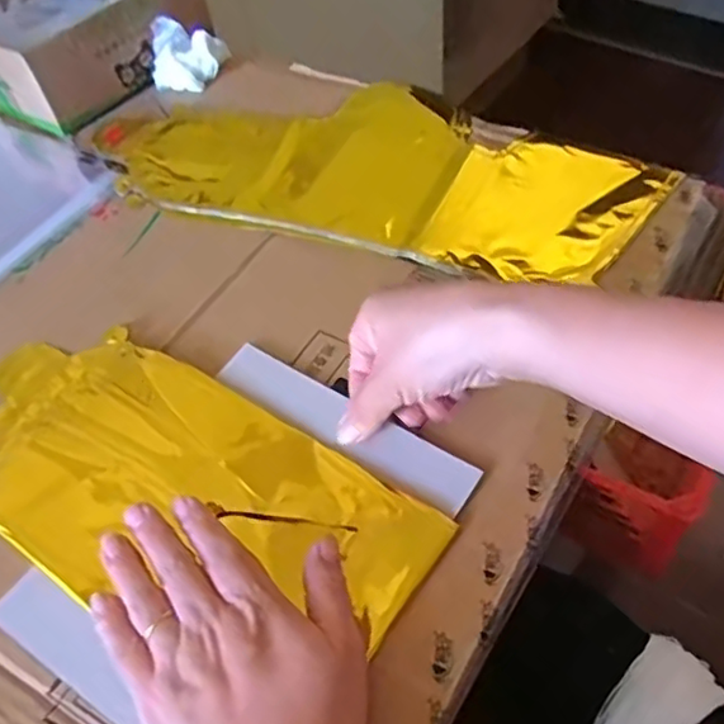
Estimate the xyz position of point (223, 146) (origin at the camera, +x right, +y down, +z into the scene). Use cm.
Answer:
(-10.6, -16.6, 57.0)

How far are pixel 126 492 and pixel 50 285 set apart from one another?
18.3 centimetres

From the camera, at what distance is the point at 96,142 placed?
59.6cm

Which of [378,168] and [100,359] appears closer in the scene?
[100,359]

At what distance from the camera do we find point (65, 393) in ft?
1.44

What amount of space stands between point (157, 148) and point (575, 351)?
1.319 feet

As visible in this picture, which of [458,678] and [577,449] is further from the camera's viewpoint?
[577,449]

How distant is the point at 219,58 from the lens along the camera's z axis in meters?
0.65

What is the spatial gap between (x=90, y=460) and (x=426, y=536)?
0.613 feet

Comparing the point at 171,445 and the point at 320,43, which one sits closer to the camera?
the point at 171,445

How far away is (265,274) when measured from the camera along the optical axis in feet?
1.56

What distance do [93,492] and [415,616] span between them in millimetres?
181

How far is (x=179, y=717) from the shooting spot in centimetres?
29.7

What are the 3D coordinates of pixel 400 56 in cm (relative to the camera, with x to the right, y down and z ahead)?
(8.8, -69.1, 164.8)

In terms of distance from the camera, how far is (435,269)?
1.555 feet

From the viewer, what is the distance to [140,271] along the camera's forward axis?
1.635ft

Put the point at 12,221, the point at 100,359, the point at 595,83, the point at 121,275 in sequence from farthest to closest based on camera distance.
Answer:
the point at 595,83 > the point at 12,221 > the point at 121,275 > the point at 100,359

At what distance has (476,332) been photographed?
12.58 inches

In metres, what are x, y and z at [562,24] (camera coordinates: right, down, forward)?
(0.527, -0.885, 1.885)

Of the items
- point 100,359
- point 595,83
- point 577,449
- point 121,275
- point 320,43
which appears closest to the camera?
point 577,449

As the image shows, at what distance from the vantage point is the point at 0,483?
0.40 meters

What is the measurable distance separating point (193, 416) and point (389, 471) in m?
0.12

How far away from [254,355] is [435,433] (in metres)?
0.12
